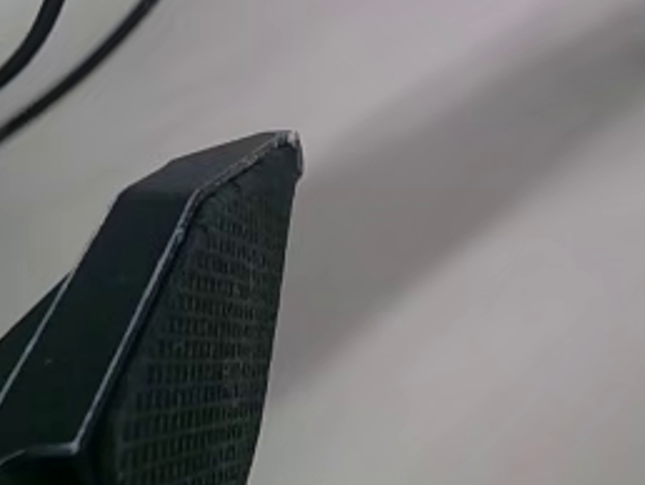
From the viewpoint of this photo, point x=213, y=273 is 8 cm away.
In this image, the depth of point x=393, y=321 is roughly 31 cm.
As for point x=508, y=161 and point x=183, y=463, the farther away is point x=508, y=161.
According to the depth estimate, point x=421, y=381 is 29 cm from the camera.
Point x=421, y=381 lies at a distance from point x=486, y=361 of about 2 cm.
